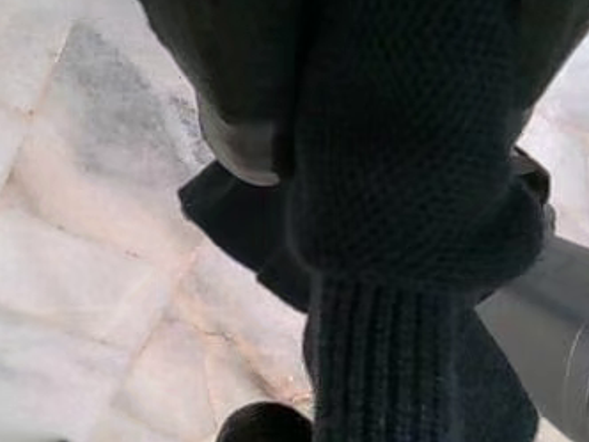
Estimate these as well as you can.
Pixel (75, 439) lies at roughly 103 cm from the camera.
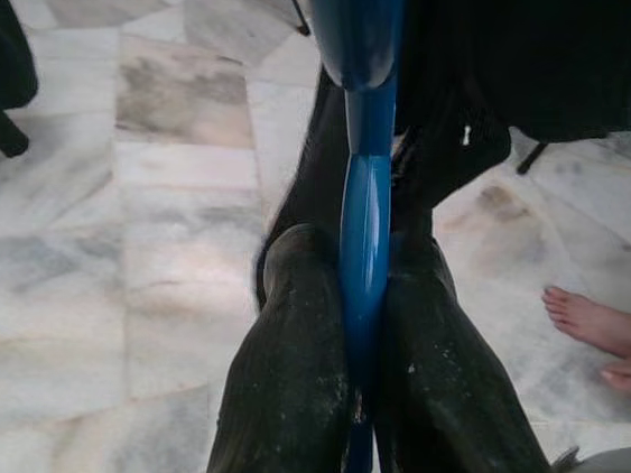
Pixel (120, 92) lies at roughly 102 cm from the camera.
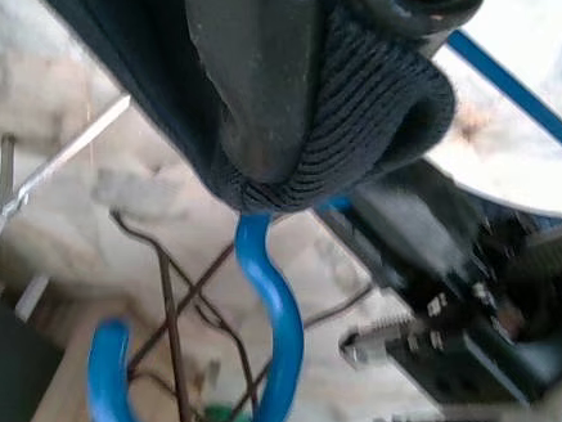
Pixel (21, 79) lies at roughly 108 cm from the camera.
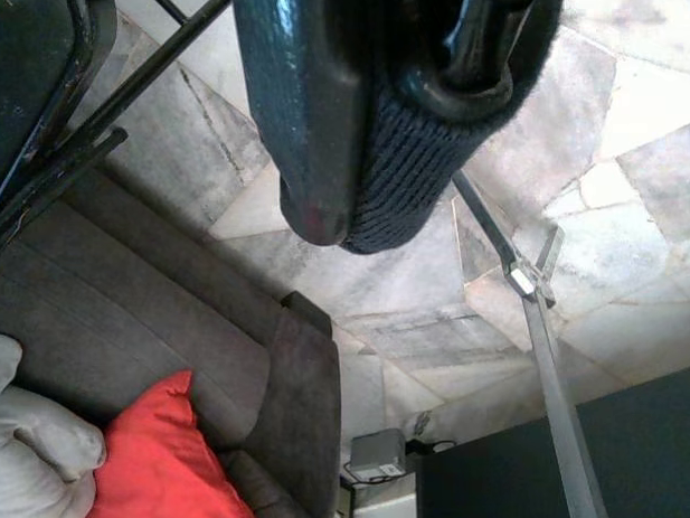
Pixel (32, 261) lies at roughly 61 cm from the camera.
